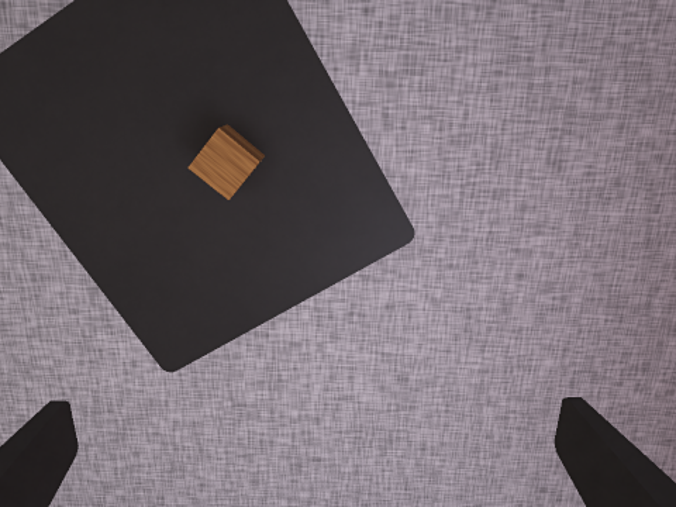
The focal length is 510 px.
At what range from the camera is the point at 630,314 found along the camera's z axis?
457 mm

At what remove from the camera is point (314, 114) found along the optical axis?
15.59 inches

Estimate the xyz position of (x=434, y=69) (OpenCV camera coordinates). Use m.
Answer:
(0.073, -0.139, 0.390)

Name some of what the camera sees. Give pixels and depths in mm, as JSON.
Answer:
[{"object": "cube", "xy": [226, 161], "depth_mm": 368}]

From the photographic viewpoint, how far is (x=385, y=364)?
46.5 centimetres

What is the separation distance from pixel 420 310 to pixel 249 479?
0.782ft

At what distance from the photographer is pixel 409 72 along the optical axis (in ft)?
1.280

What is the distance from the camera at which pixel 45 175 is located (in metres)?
0.404

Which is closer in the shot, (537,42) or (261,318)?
(537,42)

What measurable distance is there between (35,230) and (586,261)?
461mm

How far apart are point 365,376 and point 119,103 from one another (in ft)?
1.012

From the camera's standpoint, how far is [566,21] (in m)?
0.383

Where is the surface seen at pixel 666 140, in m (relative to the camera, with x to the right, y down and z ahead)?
(0.258, -0.089, 0.411)

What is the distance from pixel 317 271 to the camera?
0.435 metres

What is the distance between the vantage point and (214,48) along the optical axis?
37.9cm

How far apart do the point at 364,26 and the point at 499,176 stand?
0.157 meters
